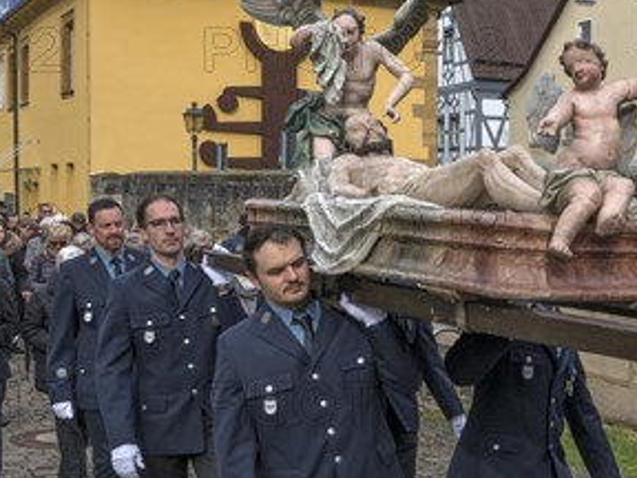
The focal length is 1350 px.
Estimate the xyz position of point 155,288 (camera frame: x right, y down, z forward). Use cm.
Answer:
(-77, 24, 649)

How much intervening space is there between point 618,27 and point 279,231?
3192cm

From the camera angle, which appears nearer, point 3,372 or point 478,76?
point 3,372

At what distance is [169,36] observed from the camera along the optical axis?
88.2 feet

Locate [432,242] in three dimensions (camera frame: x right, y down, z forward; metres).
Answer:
(0.39, 0.01, 4.59)

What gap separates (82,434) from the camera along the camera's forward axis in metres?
9.75

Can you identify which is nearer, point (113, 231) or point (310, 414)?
point (310, 414)

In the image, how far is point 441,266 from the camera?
177 inches

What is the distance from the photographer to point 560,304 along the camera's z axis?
4184mm

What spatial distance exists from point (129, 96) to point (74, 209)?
3300 millimetres

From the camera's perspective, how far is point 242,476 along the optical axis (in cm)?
468

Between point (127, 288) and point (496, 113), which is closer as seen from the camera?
point (127, 288)

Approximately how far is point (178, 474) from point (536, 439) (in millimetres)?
1953

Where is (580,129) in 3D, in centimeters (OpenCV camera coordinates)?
(98, -41, 498)

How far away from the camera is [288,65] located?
27482 mm

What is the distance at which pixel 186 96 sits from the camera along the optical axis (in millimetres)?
27140

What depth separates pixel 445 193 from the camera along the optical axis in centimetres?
489

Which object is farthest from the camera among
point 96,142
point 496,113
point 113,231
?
point 496,113

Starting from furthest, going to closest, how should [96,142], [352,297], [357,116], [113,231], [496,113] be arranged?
1. [496,113]
2. [96,142]
3. [113,231]
4. [357,116]
5. [352,297]

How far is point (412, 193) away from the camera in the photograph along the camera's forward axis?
16.7 feet

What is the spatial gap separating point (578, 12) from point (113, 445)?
32272mm

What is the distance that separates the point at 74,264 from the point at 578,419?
11.9ft

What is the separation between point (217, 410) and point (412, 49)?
2190 cm
